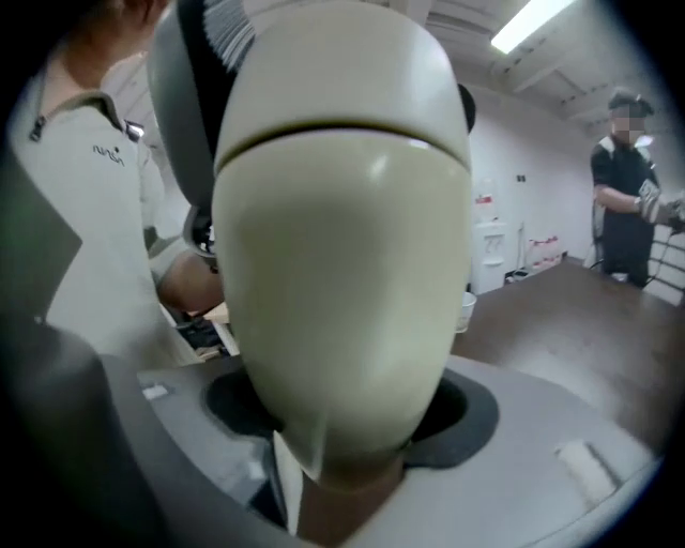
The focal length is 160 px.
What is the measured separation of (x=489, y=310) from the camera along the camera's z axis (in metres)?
0.35

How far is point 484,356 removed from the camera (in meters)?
0.24

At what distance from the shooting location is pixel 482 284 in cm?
133.0

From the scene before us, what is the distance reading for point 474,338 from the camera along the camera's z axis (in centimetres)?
28.6
